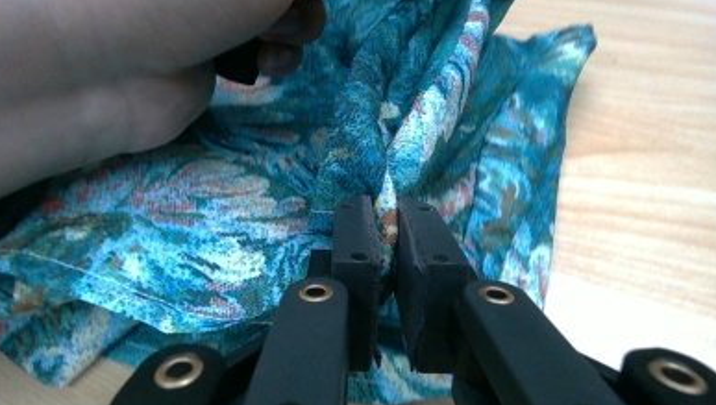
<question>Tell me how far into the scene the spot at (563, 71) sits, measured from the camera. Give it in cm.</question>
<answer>18.2</answer>
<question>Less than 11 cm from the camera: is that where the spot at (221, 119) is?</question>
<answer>no</answer>
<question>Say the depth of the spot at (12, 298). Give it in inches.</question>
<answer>4.9</answer>
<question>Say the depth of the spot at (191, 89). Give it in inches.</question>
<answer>4.4</answer>
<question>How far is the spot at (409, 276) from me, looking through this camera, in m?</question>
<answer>0.082</answer>
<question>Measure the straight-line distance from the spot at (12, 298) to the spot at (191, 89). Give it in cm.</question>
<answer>9.0</answer>
